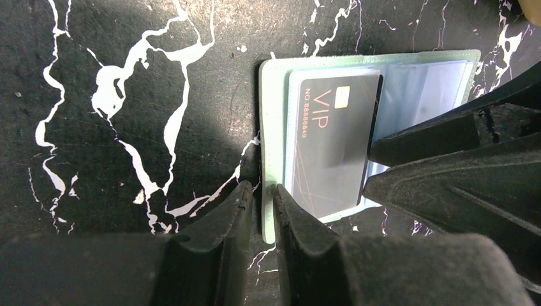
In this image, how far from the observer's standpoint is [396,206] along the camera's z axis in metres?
0.134

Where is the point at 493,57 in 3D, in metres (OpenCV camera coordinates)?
(0.163, -0.071, 0.195)

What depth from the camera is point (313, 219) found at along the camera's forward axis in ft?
0.308

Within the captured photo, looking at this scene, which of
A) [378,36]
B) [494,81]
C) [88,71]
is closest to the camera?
[88,71]

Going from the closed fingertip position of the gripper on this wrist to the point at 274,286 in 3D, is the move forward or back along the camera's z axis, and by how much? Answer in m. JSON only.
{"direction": "forward", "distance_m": 0.042}

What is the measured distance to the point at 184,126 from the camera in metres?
0.124

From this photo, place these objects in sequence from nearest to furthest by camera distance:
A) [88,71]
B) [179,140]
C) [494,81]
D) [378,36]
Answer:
1. [88,71]
2. [179,140]
3. [378,36]
4. [494,81]

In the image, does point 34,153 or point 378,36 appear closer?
point 34,153

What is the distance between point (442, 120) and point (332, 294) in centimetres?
13.9

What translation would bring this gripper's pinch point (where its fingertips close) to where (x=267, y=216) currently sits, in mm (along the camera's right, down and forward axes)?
(4, 17, 9)

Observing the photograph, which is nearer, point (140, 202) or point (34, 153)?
point (34, 153)

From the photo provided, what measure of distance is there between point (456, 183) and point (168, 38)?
0.133 metres

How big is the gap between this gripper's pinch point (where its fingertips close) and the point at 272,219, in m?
0.024

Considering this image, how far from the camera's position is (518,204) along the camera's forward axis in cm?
10.7

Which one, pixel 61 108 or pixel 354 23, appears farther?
pixel 354 23

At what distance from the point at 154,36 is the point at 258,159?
0.243ft

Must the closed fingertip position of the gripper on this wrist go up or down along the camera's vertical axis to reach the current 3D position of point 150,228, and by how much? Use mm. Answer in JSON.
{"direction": "down", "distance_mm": 18}

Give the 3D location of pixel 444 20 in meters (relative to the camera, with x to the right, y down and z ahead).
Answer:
(0.108, -0.081, 0.164)

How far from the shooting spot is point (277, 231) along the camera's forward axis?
0.130 metres

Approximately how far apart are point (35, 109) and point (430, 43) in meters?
0.203

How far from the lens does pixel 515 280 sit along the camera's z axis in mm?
31

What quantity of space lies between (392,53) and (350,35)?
0.032 m

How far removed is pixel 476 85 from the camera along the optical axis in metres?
0.199

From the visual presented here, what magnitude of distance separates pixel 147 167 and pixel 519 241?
0.537ft

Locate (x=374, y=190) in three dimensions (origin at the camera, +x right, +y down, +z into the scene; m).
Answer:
(0.053, 0.017, 0.135)

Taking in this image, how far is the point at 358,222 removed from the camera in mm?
202

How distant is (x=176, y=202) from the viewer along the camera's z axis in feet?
0.448
